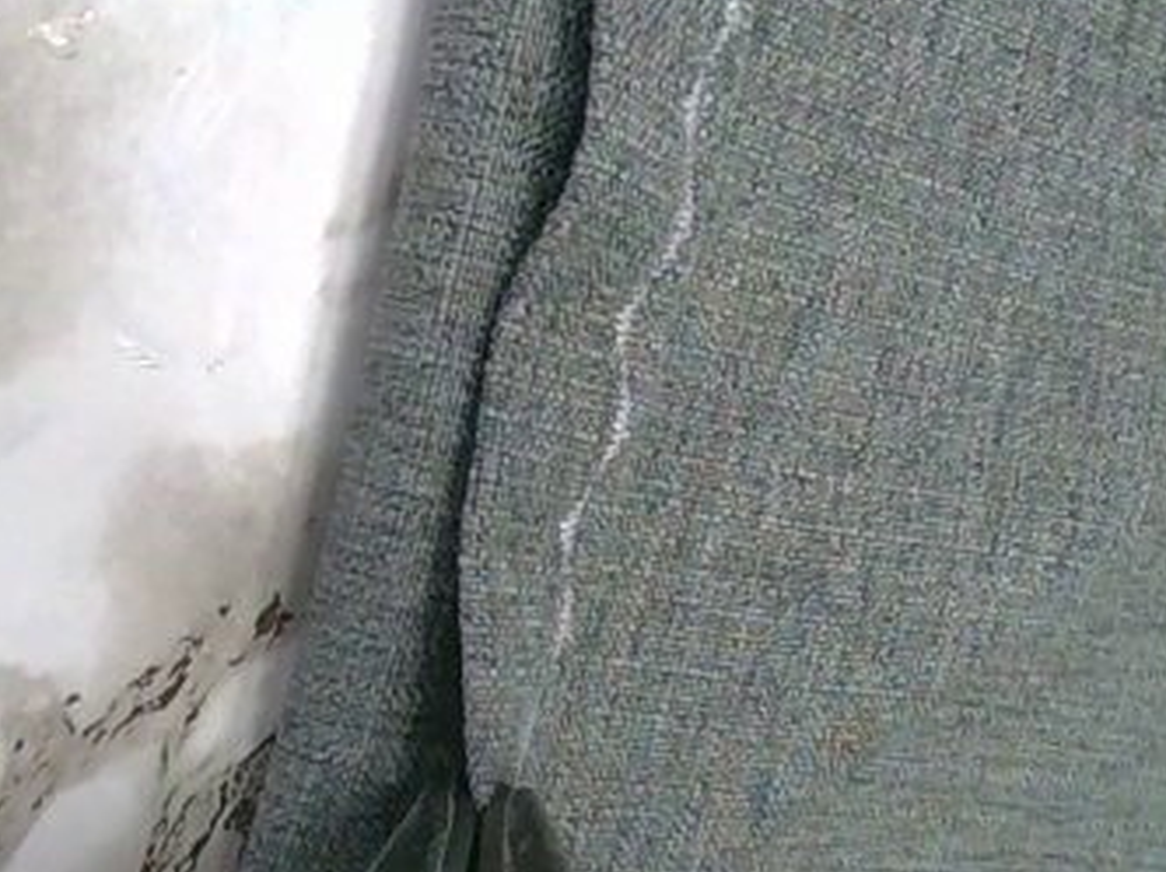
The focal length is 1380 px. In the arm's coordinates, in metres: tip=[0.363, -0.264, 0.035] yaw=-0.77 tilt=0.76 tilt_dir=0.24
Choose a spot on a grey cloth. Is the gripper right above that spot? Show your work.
Grey cloth: at (1066, 355)
Going straight down, the gripper lands at: (432, 775)
Gap right in the picture ≈ 0.091 m
Gap up in the picture ≈ 0.047 m
Picture right, in the arm's axes = (cos(yaw), sin(yaw)) = (cos(-0.77), sin(-0.77)) = (0.718, -0.696)
Picture up, in the arm's axes = (-sin(yaw), cos(yaw)) = (0.696, 0.718)
Move = gap right × picture right + gap up × picture up = 0.091 × (0.718, -0.696) + 0.047 × (0.696, 0.718) = (0.098, -0.030) m
New position = tip + move = (0.363, -0.264) + (0.098, -0.030) = (0.461, -0.294) m
Distance to move = √(0.098² + (-0.030)²) = 0.102 m
Lined up (within 0.02 m)? 0.102 ≥ 0.02, so no
